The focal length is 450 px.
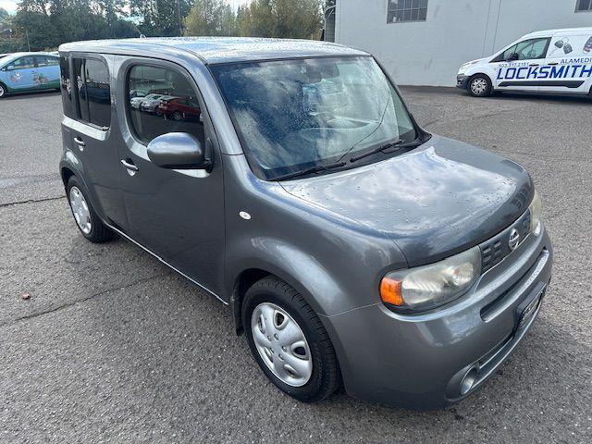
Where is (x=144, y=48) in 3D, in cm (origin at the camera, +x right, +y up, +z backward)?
(-99, 114, -296)

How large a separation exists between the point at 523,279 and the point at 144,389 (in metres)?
2.14

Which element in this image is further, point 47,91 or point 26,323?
point 47,91

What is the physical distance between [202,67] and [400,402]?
6.60 ft

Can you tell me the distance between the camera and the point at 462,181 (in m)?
2.37

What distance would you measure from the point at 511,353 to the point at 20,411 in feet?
8.52

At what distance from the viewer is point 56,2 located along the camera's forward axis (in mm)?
50344

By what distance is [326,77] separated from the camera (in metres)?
2.90

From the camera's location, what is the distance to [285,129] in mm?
2504

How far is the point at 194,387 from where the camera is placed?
2566 millimetres

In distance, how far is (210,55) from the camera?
262 cm

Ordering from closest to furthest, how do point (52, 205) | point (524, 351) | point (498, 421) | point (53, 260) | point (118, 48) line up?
point (498, 421), point (524, 351), point (118, 48), point (53, 260), point (52, 205)

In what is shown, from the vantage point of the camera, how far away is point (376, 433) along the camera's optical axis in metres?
2.24

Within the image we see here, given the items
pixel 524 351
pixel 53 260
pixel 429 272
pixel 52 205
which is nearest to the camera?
pixel 429 272

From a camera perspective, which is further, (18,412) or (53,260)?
(53,260)

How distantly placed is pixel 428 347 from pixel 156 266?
271 centimetres

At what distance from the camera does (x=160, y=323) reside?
10.3ft

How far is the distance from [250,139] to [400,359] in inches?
52.5

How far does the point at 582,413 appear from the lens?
2.27m

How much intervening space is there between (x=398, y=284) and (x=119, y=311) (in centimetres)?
226

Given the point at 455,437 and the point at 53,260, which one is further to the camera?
the point at 53,260

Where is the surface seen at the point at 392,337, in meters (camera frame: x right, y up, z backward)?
(0.40, -0.48, -1.89)

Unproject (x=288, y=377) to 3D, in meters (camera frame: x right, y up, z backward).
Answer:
(-0.04, -0.84, -2.43)
